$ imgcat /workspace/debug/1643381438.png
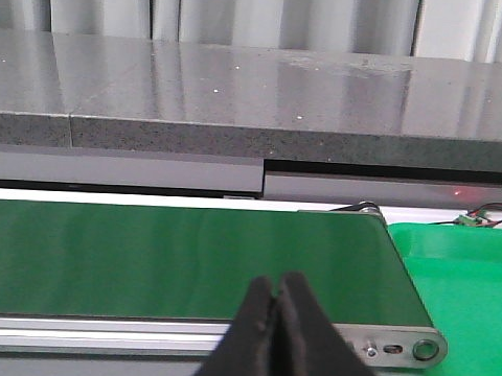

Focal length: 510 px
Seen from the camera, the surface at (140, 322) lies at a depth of 31cm.
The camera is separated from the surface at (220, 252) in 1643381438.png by 39cm.
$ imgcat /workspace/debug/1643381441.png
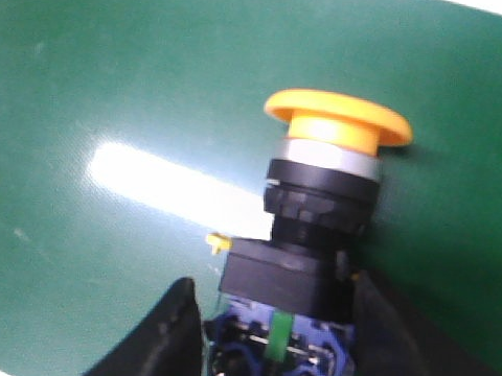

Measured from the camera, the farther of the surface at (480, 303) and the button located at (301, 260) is the surface at (480, 303).
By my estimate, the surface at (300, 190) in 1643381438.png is 64cm from the camera.
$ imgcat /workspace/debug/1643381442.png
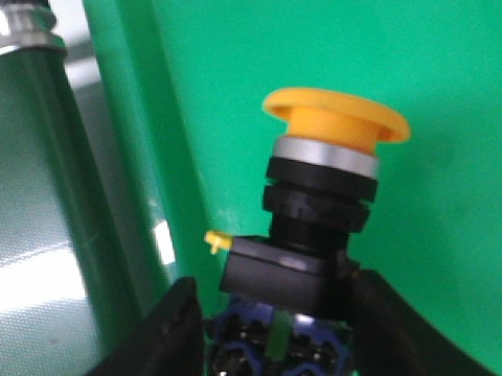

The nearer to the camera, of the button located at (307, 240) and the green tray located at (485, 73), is the button.
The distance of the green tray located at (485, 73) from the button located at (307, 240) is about 17cm.
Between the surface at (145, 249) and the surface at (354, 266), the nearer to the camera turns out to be the surface at (354, 266).
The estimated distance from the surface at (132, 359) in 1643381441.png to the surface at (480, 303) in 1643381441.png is 10cm.
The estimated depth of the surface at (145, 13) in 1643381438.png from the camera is 118cm.
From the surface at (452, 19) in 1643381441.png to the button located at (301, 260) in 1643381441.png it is 9cm.
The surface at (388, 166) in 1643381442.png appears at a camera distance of 24cm.
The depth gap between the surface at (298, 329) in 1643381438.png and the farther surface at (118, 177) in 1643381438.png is 54cm.
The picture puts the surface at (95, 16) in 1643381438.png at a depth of 121cm.
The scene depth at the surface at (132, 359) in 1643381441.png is 8cm.
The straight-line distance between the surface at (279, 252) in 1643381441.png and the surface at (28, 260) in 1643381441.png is 9cm.
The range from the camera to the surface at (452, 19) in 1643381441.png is 15cm.
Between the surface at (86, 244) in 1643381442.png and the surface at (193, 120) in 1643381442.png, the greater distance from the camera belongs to the surface at (193, 120) in 1643381442.png.
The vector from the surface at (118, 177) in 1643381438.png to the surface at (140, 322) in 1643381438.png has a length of 35cm.
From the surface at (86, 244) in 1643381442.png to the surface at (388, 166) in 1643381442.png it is 14cm.
